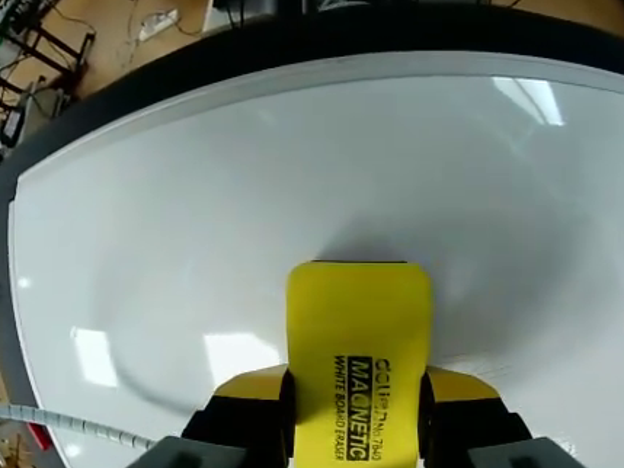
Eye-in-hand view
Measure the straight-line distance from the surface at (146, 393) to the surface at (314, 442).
~12.4 cm
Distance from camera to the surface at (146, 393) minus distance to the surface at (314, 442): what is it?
~6.3 cm
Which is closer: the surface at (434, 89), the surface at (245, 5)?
the surface at (434, 89)
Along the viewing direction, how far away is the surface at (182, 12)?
~109.8 cm
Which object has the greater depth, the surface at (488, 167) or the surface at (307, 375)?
the surface at (488, 167)
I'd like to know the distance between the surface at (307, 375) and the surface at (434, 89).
~13.6 cm
